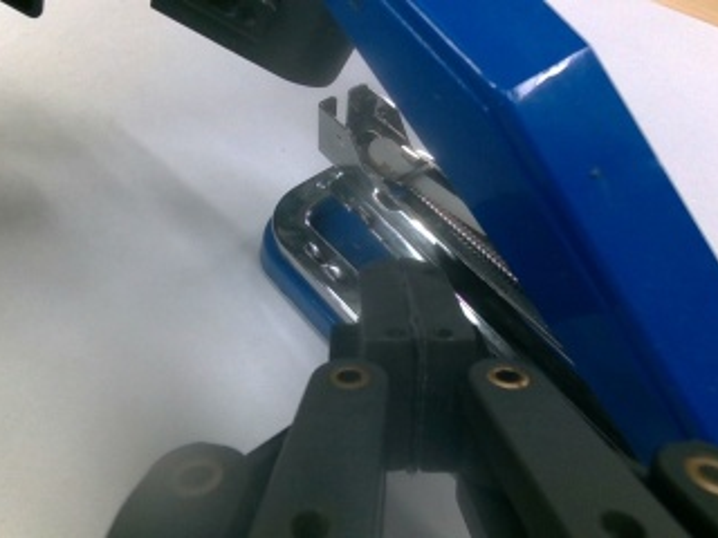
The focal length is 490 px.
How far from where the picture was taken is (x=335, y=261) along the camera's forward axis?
4.62 inches

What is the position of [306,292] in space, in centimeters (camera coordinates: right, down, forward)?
(-1.3, 0.6, 12.0)

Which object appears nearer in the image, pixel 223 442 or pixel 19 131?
pixel 223 442

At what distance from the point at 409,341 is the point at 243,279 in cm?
7.9

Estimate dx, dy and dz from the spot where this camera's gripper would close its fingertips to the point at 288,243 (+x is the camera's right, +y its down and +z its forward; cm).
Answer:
(-2.5, -1.3, 0.9)

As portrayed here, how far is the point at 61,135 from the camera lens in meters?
0.17

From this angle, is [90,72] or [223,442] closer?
[223,442]

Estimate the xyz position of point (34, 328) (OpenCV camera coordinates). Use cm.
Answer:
(-8.3, 1.5, 12.3)

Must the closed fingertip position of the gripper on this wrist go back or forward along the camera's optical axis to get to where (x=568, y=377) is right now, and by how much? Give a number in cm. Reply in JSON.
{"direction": "back", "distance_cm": 2.6}

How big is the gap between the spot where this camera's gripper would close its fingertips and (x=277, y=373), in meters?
0.03

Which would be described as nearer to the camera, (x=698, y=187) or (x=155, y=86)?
(x=698, y=187)

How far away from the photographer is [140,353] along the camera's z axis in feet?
0.39

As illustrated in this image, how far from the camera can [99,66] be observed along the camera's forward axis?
0.631 ft

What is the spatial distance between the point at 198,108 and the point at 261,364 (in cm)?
10.6

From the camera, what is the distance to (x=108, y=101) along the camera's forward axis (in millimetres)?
179

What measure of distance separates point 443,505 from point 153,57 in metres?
0.19

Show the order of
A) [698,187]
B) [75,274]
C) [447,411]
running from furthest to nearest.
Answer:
[698,187] > [75,274] > [447,411]

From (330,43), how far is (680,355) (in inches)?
3.18

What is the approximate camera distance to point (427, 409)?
6.7 centimetres

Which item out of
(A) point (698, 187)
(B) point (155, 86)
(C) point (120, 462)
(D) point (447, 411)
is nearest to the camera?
(D) point (447, 411)

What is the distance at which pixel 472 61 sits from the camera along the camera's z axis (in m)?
0.07

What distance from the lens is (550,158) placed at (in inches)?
2.59

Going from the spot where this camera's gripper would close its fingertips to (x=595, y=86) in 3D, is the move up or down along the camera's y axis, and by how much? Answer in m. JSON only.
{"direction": "up", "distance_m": 0.031}

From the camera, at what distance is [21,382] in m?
0.11

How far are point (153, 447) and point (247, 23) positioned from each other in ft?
0.30

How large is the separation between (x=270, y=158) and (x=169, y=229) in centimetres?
4.1

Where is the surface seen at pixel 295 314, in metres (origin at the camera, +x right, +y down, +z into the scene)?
(-0.017, 0.012, 0.126)
